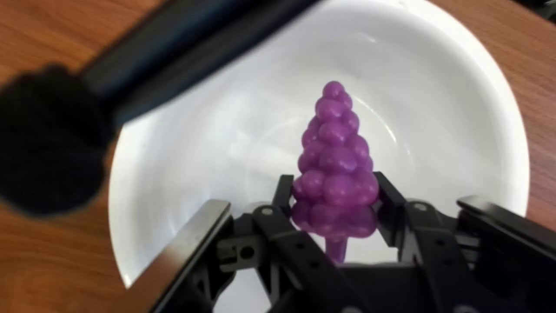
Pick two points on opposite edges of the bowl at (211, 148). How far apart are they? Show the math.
Physical span ≈ 18.7 cm
Opposite edges: (113, 164), (511, 92)
Span in the image = √((511 − 113)² + (164 − 92)²) = 404 px
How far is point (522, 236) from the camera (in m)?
0.104
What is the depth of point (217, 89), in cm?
17.5
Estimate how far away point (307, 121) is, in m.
0.210
